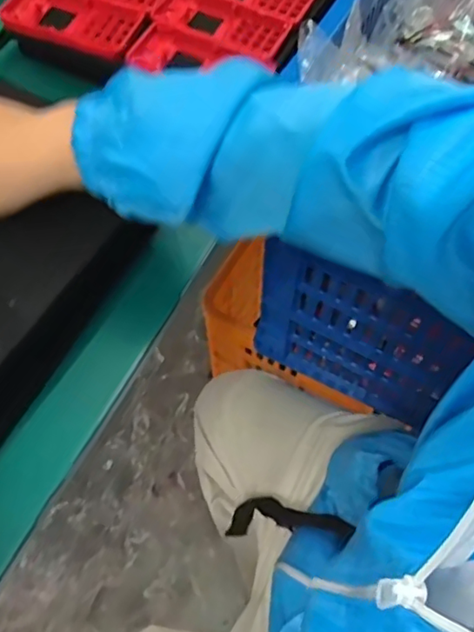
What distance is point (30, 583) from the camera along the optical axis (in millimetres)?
949

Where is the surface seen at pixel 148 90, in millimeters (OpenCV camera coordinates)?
(-52, -133, 330)

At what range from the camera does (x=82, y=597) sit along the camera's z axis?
981mm

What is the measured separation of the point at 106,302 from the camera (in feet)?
1.565

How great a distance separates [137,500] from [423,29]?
2.970 ft

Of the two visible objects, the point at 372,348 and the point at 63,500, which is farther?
the point at 63,500

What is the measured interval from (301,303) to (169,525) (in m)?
0.593

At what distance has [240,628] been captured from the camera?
1.730 feet

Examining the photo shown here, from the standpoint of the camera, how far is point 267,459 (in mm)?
651

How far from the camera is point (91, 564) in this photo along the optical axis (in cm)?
100.1

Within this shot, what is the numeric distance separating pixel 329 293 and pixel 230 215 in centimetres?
26.8

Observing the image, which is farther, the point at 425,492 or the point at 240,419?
the point at 240,419

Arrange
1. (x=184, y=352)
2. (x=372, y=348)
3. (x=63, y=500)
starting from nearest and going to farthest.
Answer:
1. (x=372, y=348)
2. (x=63, y=500)
3. (x=184, y=352)

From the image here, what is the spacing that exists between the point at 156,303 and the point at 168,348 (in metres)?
0.706

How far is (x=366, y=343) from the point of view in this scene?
64.8cm

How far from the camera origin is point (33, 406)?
449mm

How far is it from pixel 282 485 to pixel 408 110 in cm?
44.2

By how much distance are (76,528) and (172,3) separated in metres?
0.859

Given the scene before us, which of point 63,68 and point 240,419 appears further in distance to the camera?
point 240,419

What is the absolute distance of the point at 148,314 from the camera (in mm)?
503

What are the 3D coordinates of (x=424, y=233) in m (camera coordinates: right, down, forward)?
(0.098, -0.043, 0.289)

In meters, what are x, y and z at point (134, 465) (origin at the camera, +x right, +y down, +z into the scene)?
(-0.192, 0.281, 1.077)

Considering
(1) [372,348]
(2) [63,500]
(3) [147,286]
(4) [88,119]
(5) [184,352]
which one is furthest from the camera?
(5) [184,352]
